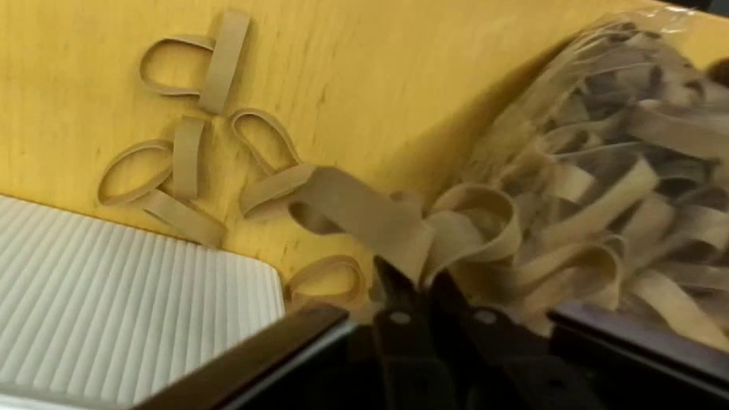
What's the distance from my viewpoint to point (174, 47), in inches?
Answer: 11.7 in
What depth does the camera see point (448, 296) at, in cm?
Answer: 14.2 cm
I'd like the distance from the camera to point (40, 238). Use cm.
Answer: 29.1 cm
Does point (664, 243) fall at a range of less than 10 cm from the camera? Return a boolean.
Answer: false
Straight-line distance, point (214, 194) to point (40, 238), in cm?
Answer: 9.6 cm
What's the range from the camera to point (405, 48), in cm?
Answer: 31.5 cm
